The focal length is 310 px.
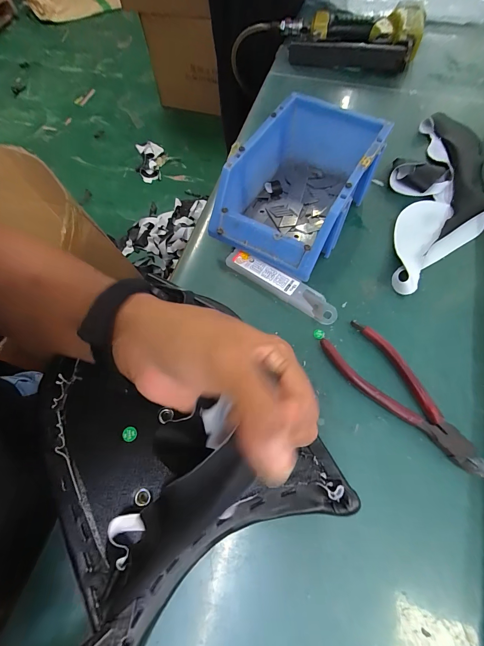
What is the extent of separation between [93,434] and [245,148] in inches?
11.39

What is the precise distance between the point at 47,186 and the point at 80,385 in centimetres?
84.7

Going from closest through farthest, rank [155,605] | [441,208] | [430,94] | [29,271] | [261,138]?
[155,605] < [29,271] < [261,138] < [441,208] < [430,94]

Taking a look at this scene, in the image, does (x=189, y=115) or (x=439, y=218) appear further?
(x=189, y=115)

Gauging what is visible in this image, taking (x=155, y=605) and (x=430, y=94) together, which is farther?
(x=430, y=94)

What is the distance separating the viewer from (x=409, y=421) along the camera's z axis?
256mm

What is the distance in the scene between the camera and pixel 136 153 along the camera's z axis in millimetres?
1467

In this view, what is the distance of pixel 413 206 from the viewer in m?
0.359

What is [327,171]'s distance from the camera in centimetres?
38.6

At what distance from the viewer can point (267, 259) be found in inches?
12.33

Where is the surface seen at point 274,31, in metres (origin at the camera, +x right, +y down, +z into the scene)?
(0.056, -0.495, 0.518)

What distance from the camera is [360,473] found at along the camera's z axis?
250 mm

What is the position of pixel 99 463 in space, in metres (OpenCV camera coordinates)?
(-0.099, 0.098, 0.212)

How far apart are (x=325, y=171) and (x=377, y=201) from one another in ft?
0.248

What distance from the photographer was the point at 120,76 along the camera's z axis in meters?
1.717

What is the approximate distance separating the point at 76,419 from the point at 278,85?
557mm

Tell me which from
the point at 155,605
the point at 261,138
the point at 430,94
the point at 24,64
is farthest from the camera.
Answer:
the point at 24,64

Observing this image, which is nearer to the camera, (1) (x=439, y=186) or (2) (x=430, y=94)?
(1) (x=439, y=186)

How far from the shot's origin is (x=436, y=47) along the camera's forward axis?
555 mm

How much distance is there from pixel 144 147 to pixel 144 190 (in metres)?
0.226

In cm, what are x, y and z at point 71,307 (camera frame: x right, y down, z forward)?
(-11.3, -1.0, 20.2)

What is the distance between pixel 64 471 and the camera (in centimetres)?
20.9

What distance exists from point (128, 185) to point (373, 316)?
146.3cm
